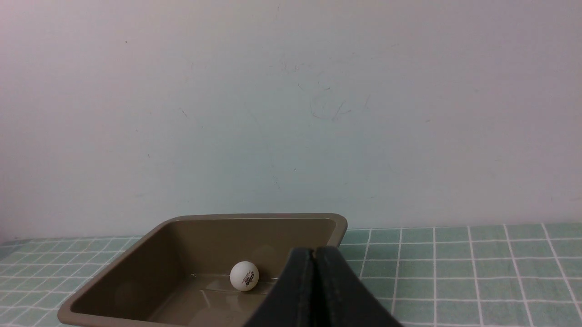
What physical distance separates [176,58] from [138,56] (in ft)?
0.22

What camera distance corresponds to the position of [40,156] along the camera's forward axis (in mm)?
817

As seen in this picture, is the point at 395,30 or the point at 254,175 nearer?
the point at 395,30

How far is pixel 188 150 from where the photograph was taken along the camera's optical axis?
709 millimetres

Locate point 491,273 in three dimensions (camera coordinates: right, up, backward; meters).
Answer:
(0.048, -0.026, -0.100)

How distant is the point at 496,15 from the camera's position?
0.49m

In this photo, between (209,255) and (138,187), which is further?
(138,187)

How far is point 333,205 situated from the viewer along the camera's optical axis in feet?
2.22

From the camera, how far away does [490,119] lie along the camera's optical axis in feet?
1.79

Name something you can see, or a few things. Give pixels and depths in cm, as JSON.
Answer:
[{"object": "white table tennis ball", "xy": [244, 276], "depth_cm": 56.8}]

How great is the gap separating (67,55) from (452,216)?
2.211 feet

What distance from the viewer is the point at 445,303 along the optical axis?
0.334 feet

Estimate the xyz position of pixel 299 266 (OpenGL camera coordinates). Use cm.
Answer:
(0.2, -2.3, -9.5)

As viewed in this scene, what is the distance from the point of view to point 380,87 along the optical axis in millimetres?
568

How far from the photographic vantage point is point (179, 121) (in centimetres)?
68.7

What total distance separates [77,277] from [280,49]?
528 millimetres

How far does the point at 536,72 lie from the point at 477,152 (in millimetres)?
124

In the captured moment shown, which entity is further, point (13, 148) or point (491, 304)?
point (13, 148)
